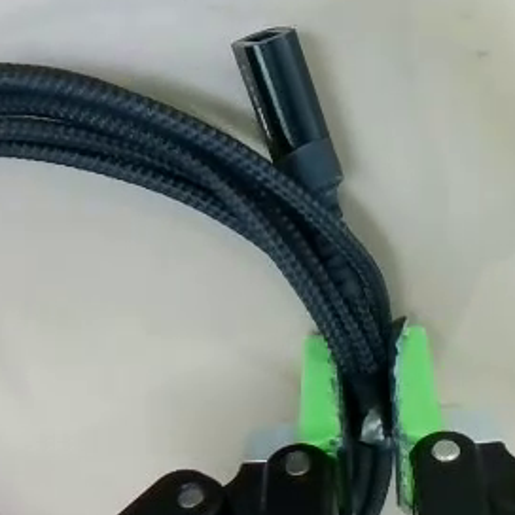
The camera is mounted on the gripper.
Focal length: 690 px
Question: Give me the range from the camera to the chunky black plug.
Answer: About 0.129 metres.

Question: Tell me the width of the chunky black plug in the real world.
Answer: About 0.012 metres.

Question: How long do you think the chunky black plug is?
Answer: About 0.034 metres.

